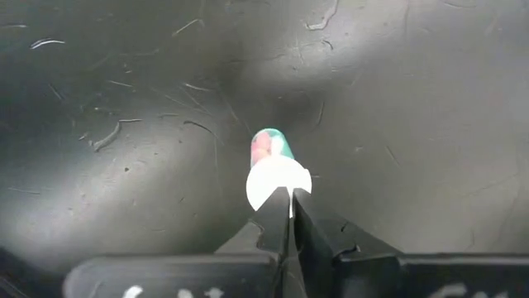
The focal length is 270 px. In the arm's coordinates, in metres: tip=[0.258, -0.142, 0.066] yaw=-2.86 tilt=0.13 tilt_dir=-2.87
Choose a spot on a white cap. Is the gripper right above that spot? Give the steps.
White cap: pixel (266, 179)
Where the gripper would land: (269, 145)
Gap right in the image ≈ -0.009 m
Gap up in the image ≈ 0.007 m, after correcting for the viewing angle (in raw pixels, the point is below the landing spot)
Image right, in the arm's axes = (cos(yaw), sin(yaw)) = (cos(-2.86), sin(-2.86)) = (-0.961, -0.278)
Image up, in the arm's axes = (-sin(yaw), cos(yaw)) = (0.278, -0.961)
Move = gap right * image right + gap up * image up = -0.009 * (-0.961, -0.278) + 0.007 * (0.278, -0.961) = (0.011, -0.004) m
Goal = tip + move = (0.258, -0.142) + (0.011, -0.004) = (0.269, -0.146) m
Length of the move = sqrt(0.011^2 + (-0.004)^2) = 0.012 m
Lined up (within 0.02 m)? 0.012 < 0.02, so yes
